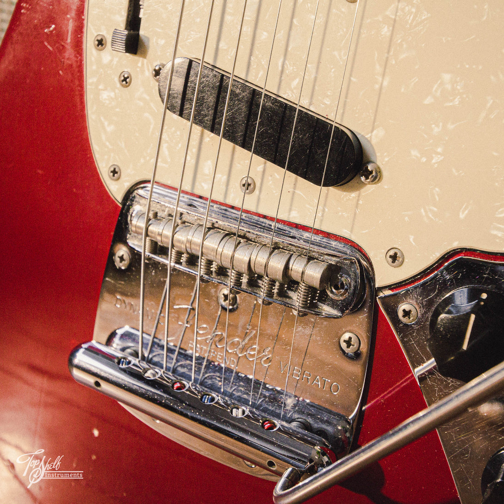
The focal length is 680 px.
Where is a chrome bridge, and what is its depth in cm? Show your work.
Location: (241, 333)
Endpoints: (110, 252), (357, 413)
Size in the image = √((357 − 110)² + (413 − 252)²) = 295 px
Physical size ≈ 9.2 cm
Depth = focal length × physical size ÷ size in the image = 680 × 9.2 ÷ 295 = 21.2 cm
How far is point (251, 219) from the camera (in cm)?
21.3
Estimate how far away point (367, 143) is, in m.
0.195
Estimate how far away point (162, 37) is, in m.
0.221
